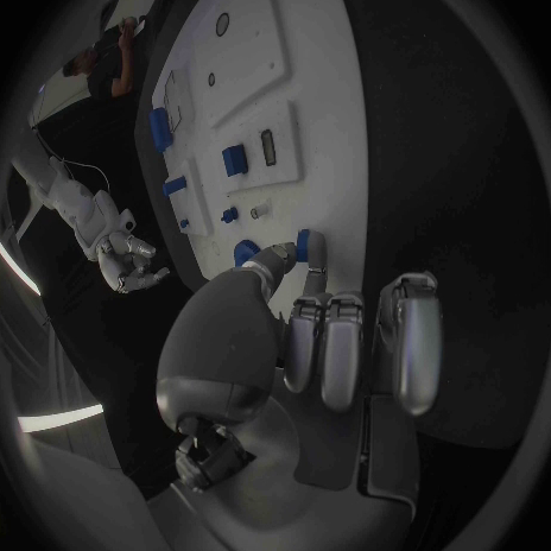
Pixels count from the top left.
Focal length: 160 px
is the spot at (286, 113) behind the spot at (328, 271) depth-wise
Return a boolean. false
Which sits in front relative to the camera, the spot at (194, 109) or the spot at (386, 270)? the spot at (386, 270)
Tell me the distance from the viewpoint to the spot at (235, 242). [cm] 23.4 cm
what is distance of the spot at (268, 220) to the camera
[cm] 17.0 cm
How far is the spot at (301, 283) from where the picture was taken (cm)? 18.0 cm
